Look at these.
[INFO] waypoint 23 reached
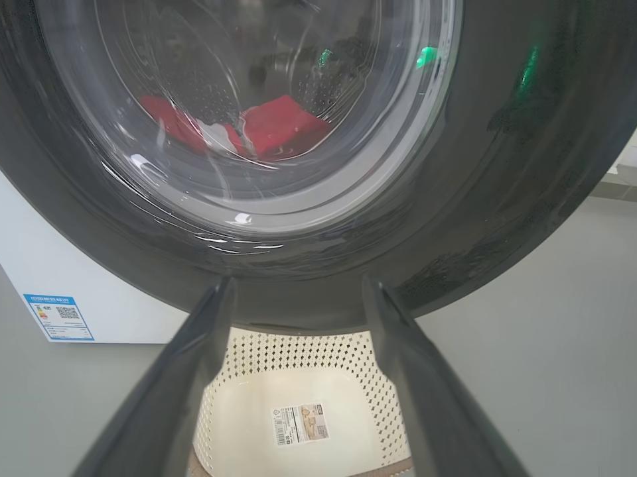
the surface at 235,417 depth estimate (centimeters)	48.0
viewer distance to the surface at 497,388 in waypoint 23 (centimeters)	61.1
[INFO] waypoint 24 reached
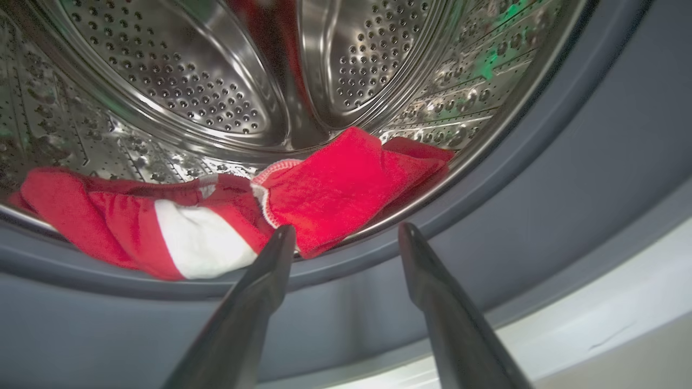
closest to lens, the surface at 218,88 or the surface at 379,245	surface at 379,245
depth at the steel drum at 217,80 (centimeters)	35.2
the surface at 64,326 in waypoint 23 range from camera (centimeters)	47.2
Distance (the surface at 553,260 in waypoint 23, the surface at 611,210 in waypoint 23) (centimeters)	67.4
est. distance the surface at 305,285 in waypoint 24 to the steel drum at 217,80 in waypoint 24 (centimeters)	33.2
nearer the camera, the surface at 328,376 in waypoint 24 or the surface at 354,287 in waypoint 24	surface at 328,376 in waypoint 24
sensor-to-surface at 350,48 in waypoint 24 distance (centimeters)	36.0
